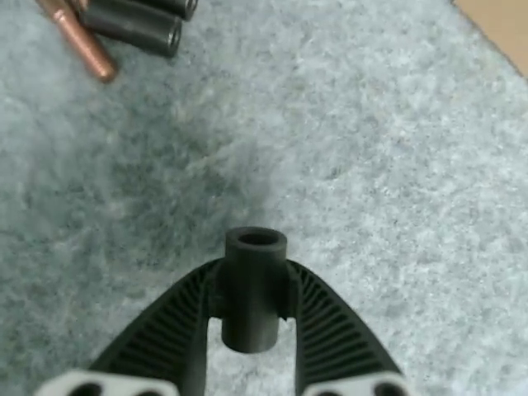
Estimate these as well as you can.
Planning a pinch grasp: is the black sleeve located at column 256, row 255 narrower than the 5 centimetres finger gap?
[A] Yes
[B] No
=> [A] Yes
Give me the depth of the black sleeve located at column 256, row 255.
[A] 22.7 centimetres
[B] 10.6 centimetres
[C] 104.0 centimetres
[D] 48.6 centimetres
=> [B] 10.6 centimetres
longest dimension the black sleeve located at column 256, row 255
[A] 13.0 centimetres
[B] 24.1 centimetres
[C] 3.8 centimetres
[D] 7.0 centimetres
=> [C] 3.8 centimetres
